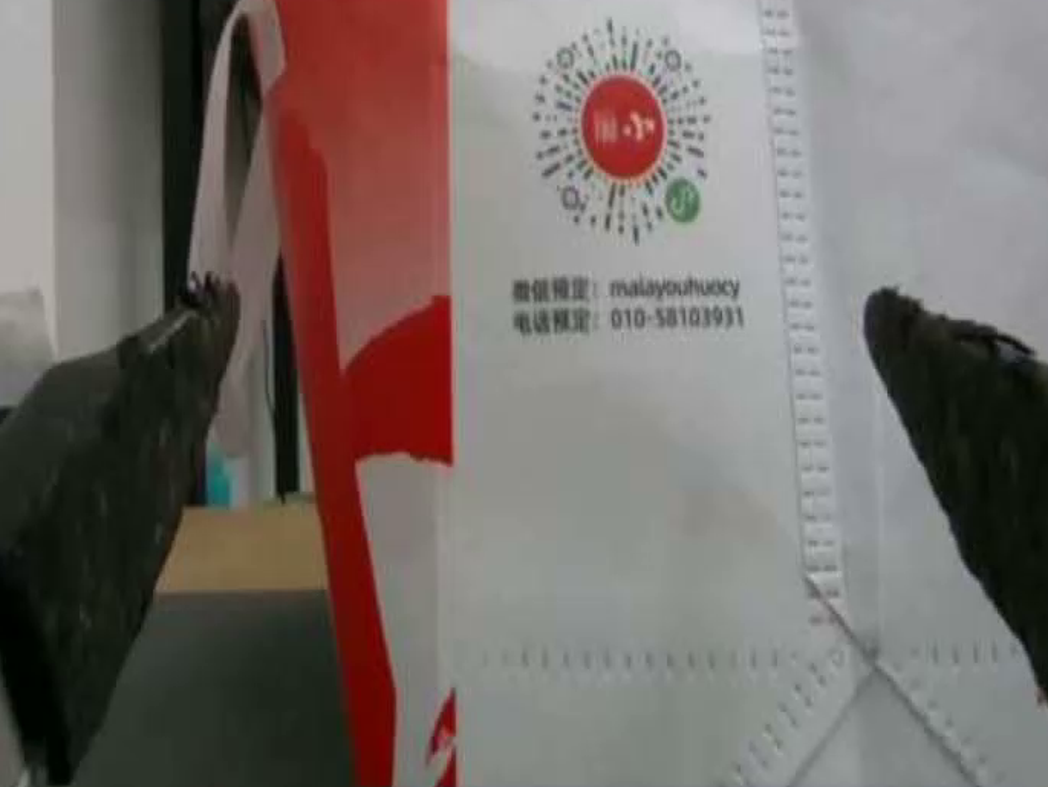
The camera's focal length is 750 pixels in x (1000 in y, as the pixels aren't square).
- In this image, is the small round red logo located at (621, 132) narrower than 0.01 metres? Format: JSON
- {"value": false}
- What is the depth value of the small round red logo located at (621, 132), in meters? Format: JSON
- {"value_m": 0.191}
